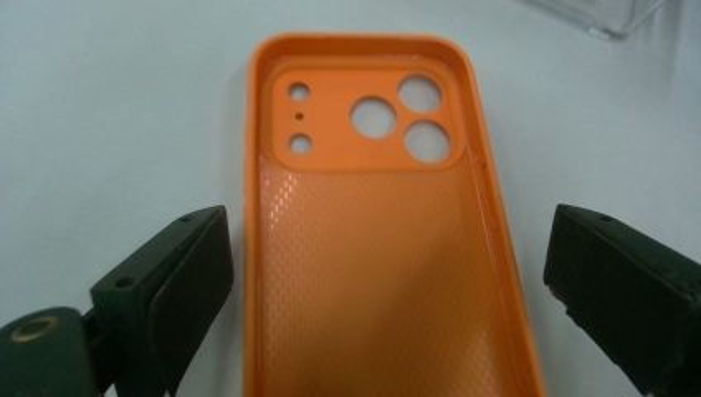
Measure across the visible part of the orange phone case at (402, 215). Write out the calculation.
Actual span ≈ 8.1 cm
Opposite edges: (245, 215), (505, 215)
Span in the image = 505 - 245 = 260 px
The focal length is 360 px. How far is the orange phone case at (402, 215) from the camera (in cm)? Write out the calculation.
Distance = focal length · actual span / span in the image = 360 · 8.1 / 260 = 11.2 cm
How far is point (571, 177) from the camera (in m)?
0.130
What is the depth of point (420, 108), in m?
0.133
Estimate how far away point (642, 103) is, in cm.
14.7
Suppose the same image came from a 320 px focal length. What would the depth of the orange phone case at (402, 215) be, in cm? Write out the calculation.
Distance = focal length · actual span / span in the image = 320 · 8.1 / 260 = 10.0 cm
